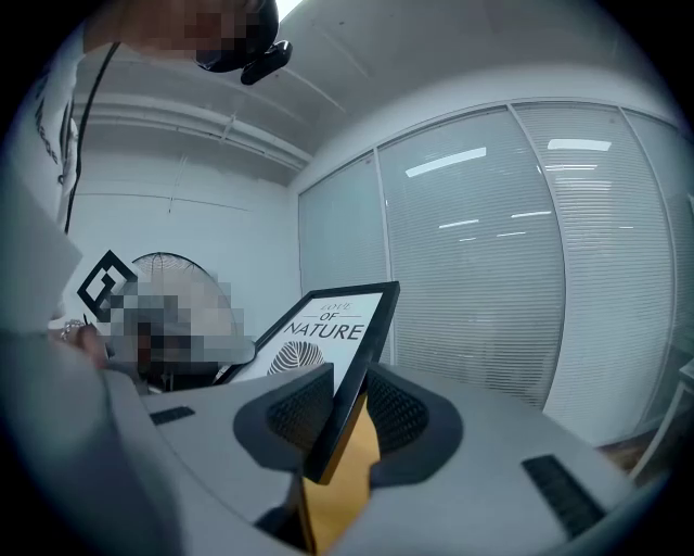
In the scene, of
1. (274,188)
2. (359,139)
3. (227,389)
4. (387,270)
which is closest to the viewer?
(227,389)

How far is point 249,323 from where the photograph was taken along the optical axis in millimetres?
1538

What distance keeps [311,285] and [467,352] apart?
149.9 centimetres

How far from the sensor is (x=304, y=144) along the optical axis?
1.81 m

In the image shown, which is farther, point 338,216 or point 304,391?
point 338,216

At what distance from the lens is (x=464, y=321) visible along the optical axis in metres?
0.86

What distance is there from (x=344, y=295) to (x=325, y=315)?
0.100ft

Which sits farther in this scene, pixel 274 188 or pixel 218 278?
pixel 274 188

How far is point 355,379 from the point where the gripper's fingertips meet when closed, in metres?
0.02

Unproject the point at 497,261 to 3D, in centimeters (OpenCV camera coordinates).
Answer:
(83.7, -11.5, 74.2)

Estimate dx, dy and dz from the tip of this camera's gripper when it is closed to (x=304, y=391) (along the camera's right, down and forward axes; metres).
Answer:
(-0.016, 0.003, -0.034)

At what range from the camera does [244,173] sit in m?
1.57

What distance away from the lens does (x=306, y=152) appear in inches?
63.81

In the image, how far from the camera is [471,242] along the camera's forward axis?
2.730 ft

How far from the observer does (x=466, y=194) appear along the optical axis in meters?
0.82

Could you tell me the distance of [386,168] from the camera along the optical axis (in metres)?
1.16

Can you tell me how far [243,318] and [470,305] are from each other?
6.355 feet

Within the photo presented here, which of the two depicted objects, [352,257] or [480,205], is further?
[352,257]

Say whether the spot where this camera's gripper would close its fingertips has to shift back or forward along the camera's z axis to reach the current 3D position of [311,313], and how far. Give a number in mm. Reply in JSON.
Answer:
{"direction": "forward", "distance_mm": 65}

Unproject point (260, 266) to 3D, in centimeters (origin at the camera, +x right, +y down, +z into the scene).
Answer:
(-99.0, -16.5, 169.3)

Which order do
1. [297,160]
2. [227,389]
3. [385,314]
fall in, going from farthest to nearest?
[297,160] > [385,314] > [227,389]

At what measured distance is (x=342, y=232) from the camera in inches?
57.07

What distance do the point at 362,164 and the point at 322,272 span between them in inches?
42.74

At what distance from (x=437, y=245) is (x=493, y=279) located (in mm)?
396

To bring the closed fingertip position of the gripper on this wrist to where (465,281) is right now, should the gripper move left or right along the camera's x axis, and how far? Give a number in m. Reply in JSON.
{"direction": "right", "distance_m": 0.702}

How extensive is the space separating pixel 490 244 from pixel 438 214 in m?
0.37

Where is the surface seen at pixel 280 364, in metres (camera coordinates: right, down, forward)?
(-0.065, 0.078, 0.138)
